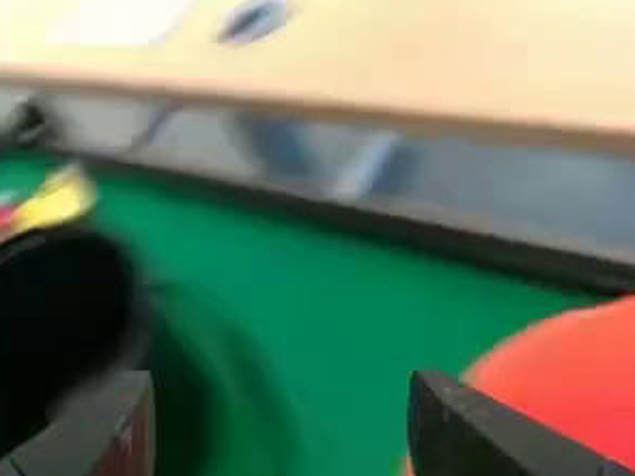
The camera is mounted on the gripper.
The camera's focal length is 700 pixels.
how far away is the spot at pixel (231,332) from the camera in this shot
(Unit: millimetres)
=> Around 493 millimetres.
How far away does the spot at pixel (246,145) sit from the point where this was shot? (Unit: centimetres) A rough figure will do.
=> About 61 centimetres.
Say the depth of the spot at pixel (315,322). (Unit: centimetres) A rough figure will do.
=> Somewhere near 48 centimetres.
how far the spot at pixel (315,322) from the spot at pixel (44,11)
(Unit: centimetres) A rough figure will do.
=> Around 63 centimetres, point to point.
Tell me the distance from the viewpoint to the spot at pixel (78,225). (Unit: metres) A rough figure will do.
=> Somewhere near 0.42 metres.
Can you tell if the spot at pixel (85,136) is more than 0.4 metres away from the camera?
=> Yes
